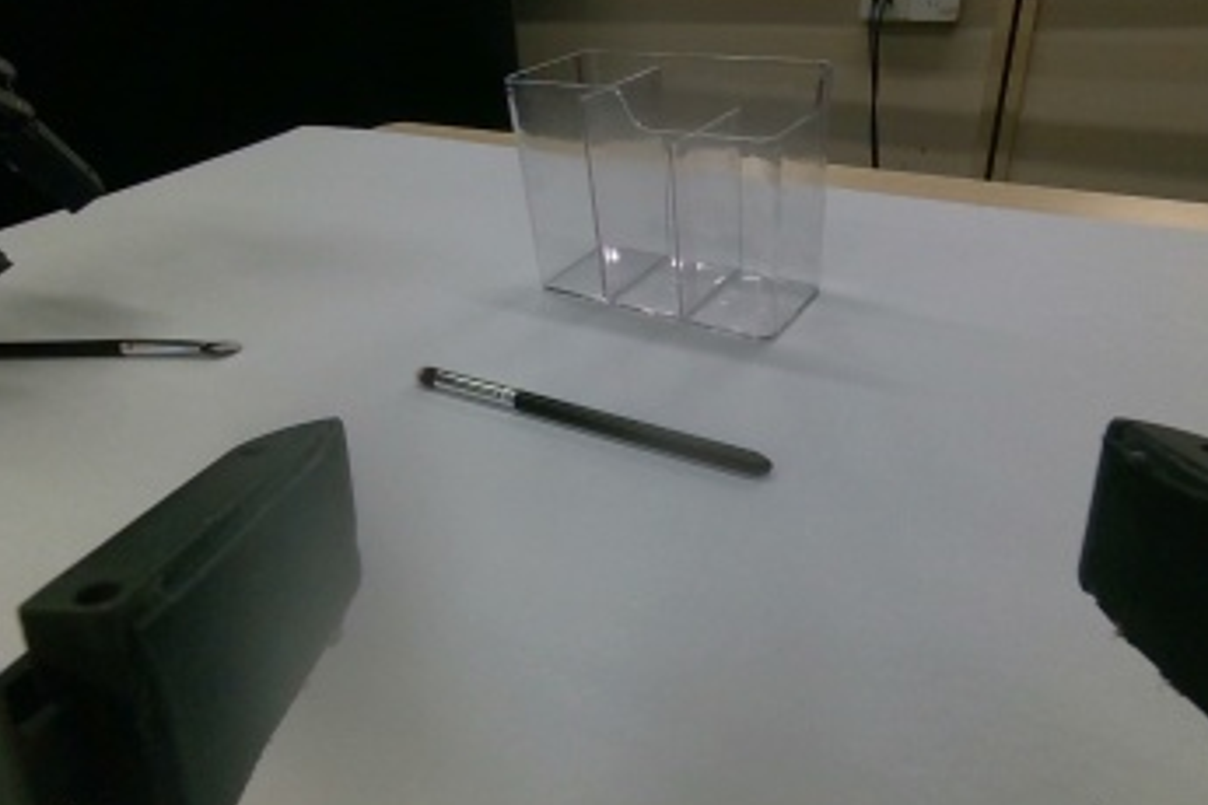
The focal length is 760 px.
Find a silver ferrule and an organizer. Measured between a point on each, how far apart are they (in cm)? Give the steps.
Silver ferrule: at (453, 383), depth: about 30.7 cm
Organizer: at (670, 141), depth: about 29.1 cm
Gap in the image plane: about 12.7 cm
Depth gap = 30.7 - 29.1 = 1.6 cm
Straight-line distance = sqrt(gap in the image plane^2 + depth gap^2) = sqrt(12.7^2 + 1.6^2) = 12.8 cm
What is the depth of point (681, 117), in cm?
34.6
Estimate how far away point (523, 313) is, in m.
0.361
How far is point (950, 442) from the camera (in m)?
0.259
